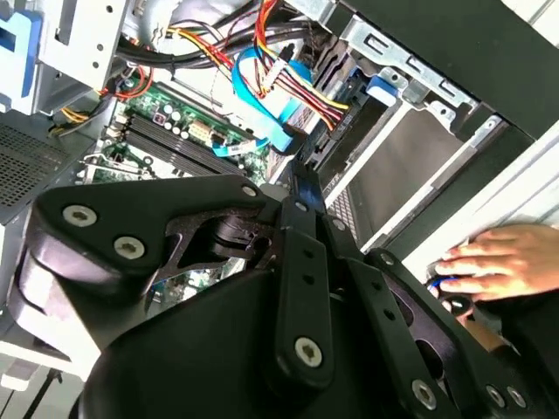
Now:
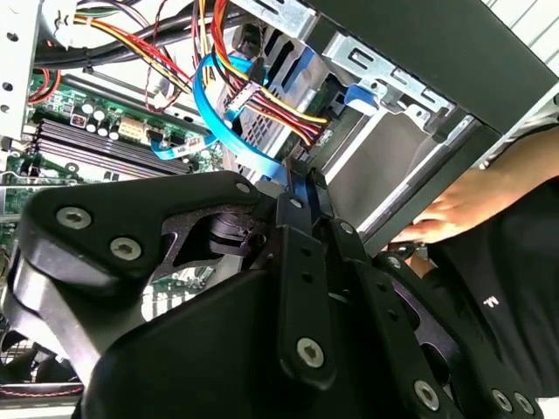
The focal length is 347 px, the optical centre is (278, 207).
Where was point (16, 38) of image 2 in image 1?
[111, 10]
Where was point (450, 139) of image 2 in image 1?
[476, 140]
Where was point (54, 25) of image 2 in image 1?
[153, 34]
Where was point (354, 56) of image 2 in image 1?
[369, 41]
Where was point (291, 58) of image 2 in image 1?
[333, 65]
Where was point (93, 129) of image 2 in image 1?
[169, 127]
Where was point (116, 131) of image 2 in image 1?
[187, 131]
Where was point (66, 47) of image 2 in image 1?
[158, 52]
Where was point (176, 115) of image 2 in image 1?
[240, 126]
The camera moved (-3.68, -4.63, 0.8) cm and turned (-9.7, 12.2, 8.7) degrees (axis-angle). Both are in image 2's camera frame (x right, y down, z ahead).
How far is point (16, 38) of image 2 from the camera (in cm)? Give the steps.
Same point in image 1: (111, 10)
Lens distortion: small
Without the rotation = (111, 10) rotated by (9.7, -12.2, -8.7) degrees = (-68, -76)
Parallax in y = -76 - 38 = -114 px
Pixels from centre = -76 - 207 = -283 px
Depth = (focal length · move down - pixels from centre · move ahead) / parallax = (347 · (-4.63) - (-283) · 0.8) / (-114) = (-1606.61 - (-226.4)) / (-114) = -1380.21 / (-114) = 12.1 cm
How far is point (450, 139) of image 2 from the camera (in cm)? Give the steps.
Same point in image 1: (476, 140)
Lens distortion: small
Without the rotation = (476, 140) rotated by (9.7, -12.2, -8.7) degrees = (379, 62)
Parallax in y = 62 - 139 = -77 px
Pixels from centre = 62 - 207 = -145 px
Depth = (focal length · move down - pixels from centre · move ahead) / parallax = (347 · (-4.63) - (-145) · 0.8) / (-77) = (-1606.61 - (-116)) / (-77) = -1490.61 / (-77) = 19.4 cm
